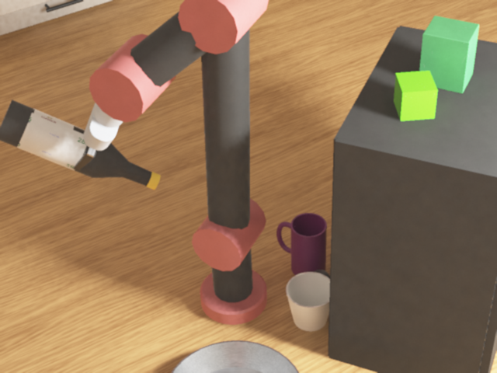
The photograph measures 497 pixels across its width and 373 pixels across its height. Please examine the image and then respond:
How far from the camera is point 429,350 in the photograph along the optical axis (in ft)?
5.182

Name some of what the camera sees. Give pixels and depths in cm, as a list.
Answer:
- mug [306,242]: 178.1 cm
- box [450,52]: 142.5 cm

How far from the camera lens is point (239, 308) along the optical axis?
5.734 ft

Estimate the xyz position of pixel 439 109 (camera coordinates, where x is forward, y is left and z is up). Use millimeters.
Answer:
(1432, -287, 116)

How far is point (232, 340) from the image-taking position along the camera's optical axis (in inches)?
66.04

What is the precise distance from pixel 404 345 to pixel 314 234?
0.338 metres

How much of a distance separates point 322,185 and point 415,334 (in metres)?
0.560

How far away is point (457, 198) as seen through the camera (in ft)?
4.453

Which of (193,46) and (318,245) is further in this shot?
(318,245)

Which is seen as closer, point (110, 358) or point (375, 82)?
point (375, 82)

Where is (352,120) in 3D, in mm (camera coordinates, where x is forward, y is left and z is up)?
(1419, -155, 99)

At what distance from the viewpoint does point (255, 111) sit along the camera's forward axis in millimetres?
2275

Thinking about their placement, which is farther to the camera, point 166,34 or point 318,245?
point 318,245

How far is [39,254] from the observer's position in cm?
192.7

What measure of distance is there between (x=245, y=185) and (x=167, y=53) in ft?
0.964

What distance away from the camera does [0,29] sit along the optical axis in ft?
8.403

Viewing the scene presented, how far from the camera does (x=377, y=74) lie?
4.946 feet

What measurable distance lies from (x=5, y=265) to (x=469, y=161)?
100.0 cm
